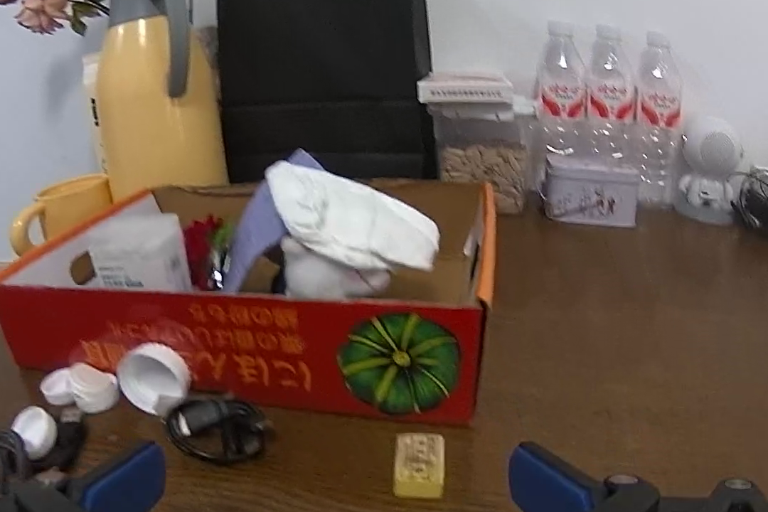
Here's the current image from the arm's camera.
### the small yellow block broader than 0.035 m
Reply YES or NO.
NO

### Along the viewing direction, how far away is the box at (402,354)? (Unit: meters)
I'd say 0.248 m.

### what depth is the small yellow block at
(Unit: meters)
The camera is 0.225 m from the small yellow block.

